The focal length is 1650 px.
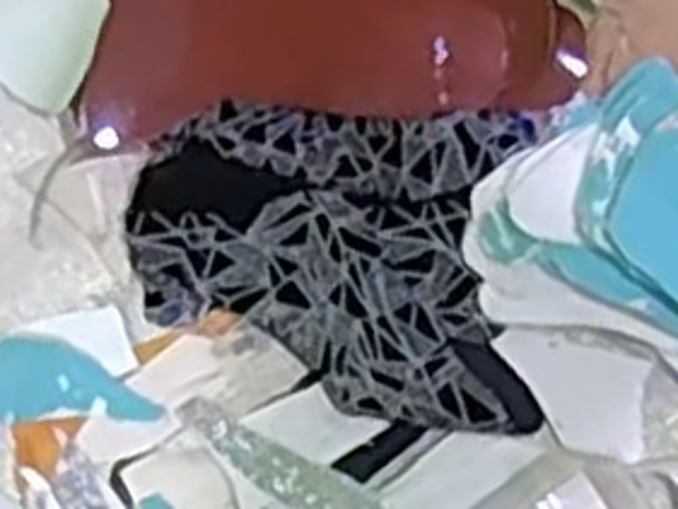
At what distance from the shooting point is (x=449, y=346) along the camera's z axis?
0.654 metres

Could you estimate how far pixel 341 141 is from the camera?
671 mm

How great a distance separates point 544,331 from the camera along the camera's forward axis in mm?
656

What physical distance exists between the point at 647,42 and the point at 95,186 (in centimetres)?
23.7

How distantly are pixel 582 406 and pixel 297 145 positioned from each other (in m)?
0.154

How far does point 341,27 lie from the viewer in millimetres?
671

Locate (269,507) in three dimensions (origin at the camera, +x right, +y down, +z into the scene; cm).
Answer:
(-2.7, 9.6, 63.2)

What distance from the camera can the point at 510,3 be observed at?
2.148 feet

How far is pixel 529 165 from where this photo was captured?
2.161 ft

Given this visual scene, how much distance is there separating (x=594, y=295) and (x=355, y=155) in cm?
11.1

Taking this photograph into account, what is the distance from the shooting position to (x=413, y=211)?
0.663 metres

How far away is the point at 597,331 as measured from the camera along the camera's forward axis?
655mm

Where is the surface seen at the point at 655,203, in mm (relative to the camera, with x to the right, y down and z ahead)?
(124, -20, 646)

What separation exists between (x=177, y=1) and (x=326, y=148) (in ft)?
0.282

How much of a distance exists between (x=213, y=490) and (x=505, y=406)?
12.0cm

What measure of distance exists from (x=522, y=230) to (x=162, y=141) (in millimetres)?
150

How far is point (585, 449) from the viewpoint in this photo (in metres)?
0.650

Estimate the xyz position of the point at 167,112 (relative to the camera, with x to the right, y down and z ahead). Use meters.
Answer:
(-0.070, -0.059, 0.675)
